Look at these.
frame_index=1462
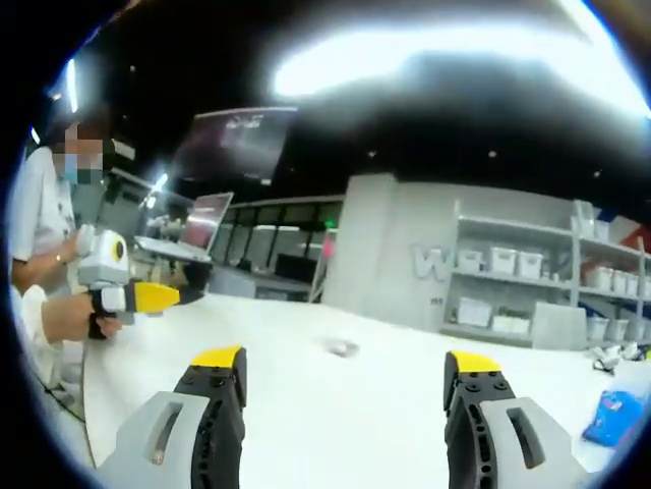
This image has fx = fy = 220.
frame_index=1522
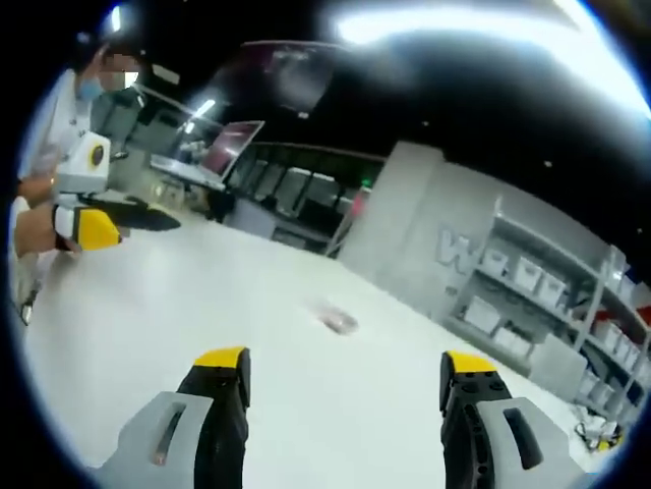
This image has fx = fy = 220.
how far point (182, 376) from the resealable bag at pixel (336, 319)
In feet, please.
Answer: around 1.0 feet
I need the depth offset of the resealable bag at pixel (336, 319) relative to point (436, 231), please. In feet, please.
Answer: around -7.5 feet
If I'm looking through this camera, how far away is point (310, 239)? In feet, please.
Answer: around 9.4 feet
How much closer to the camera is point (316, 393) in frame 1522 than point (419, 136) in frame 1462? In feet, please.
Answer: 6.4 feet
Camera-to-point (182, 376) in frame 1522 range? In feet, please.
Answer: around 0.4 feet
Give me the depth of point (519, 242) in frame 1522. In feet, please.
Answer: around 6.0 feet
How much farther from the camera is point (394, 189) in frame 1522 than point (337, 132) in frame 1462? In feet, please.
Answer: 1.4 feet
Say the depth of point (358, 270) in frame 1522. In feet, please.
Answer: around 9.8 feet
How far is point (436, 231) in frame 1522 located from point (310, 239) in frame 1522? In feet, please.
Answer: around 5.6 feet
